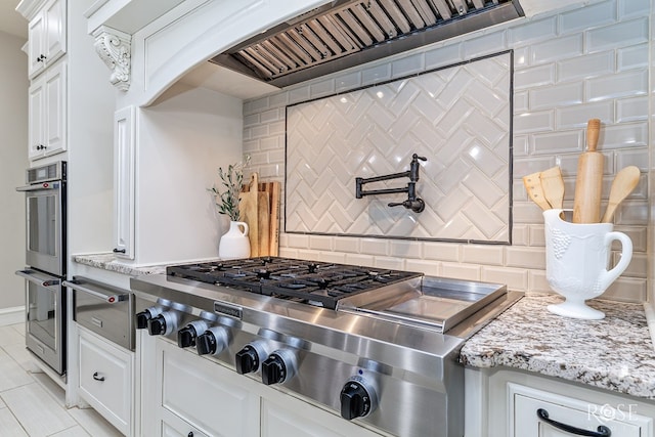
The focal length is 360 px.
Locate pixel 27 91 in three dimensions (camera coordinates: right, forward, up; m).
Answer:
(-3.22, 3.91, 1.36)

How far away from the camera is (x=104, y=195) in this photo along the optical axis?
233 centimetres

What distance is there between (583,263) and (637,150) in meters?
0.46

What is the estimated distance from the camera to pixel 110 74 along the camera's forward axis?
237 centimetres

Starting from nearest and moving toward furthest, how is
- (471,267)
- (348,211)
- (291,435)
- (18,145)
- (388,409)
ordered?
(388,409)
(291,435)
(471,267)
(348,211)
(18,145)

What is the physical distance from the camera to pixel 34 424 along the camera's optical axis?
80.0 inches

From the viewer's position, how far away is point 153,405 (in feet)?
5.03

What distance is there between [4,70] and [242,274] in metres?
4.27

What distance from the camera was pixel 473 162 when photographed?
139cm

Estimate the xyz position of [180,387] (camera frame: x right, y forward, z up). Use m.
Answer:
(-0.55, 1.37, -0.64)

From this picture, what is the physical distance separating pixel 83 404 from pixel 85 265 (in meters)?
0.86

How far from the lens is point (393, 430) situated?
0.79 metres

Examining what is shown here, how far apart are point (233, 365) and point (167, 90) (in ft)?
4.58

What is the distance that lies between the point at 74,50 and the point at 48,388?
86.9 inches

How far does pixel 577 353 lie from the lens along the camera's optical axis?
705 mm

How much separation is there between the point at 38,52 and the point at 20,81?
1.87 meters

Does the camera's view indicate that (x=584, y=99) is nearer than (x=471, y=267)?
Yes

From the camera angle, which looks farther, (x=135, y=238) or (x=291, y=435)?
(x=135, y=238)

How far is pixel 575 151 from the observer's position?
47.1 inches

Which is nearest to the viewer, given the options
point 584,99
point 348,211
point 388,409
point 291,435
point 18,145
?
point 388,409

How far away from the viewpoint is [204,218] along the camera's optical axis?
2096mm

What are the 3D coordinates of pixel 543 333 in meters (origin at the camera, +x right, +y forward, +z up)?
(0.50, 0.83, -0.26)

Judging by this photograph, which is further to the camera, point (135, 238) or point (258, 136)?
point (258, 136)
